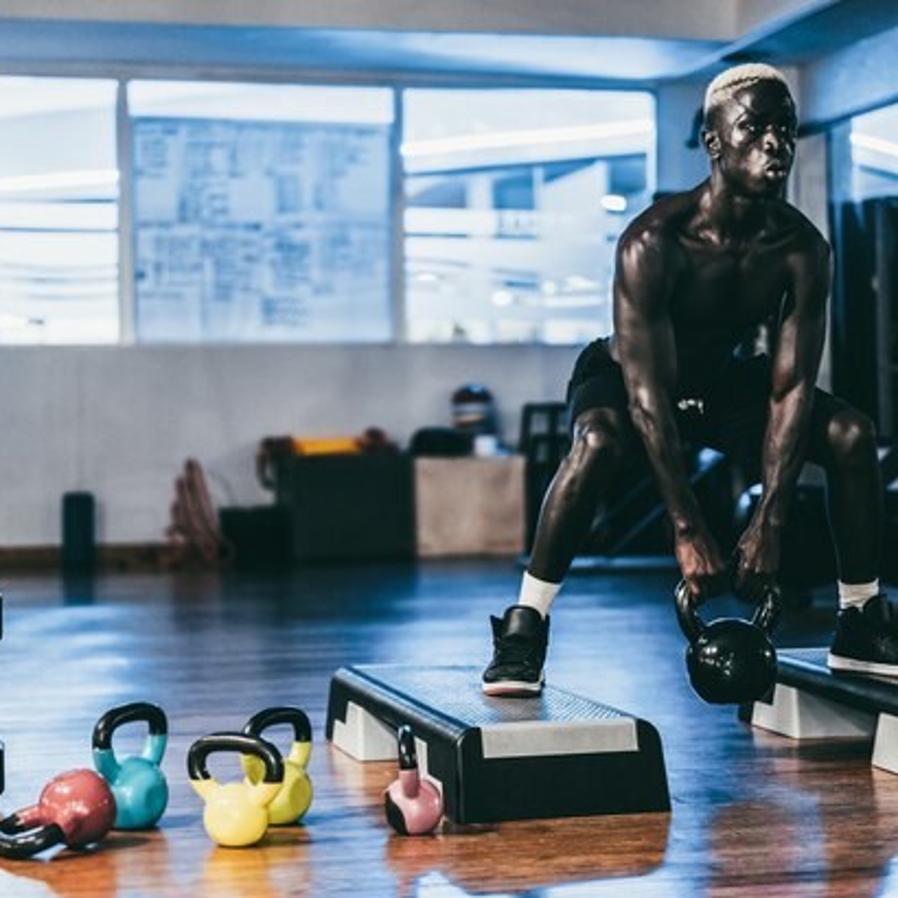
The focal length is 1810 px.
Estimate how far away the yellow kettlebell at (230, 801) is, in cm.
257.6
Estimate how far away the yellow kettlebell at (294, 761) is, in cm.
271.7
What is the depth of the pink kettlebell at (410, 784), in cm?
260.4
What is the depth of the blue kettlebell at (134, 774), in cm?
270.5
